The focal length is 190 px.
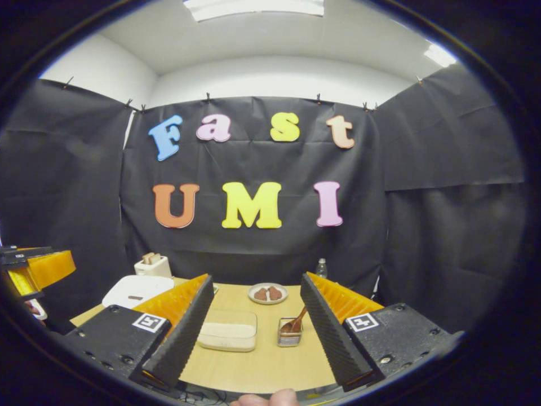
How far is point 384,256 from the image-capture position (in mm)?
1053

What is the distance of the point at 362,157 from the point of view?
3.810ft

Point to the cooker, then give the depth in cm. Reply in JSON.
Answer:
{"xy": [136, 290], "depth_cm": 42.6}

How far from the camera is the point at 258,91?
3.995 feet

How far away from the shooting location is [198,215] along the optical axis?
3.422 ft

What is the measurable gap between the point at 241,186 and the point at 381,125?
49.51 inches

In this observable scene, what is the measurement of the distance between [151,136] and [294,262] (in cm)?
135.3

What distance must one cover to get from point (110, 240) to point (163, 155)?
28.59 inches

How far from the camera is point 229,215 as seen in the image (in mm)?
1069

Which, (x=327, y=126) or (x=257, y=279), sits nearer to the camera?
(x=257, y=279)

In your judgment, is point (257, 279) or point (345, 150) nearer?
point (257, 279)

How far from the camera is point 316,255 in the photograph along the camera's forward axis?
41.85 inches

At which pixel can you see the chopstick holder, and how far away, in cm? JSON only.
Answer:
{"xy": [290, 338], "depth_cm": 41.0}

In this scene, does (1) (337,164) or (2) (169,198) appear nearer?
(2) (169,198)

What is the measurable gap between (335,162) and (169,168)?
1105mm

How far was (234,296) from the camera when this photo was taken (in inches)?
31.00

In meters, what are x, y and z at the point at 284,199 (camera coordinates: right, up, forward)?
(0.085, 0.021, 1.102)

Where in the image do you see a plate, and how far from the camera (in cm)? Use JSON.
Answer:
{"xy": [267, 293], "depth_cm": 81.4}

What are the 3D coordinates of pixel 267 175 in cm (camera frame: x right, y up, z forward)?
(-1.4, 19.4, 111.7)

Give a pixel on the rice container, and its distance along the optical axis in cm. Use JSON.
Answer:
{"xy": [229, 330], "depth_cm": 48.7}

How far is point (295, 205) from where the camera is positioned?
1100mm
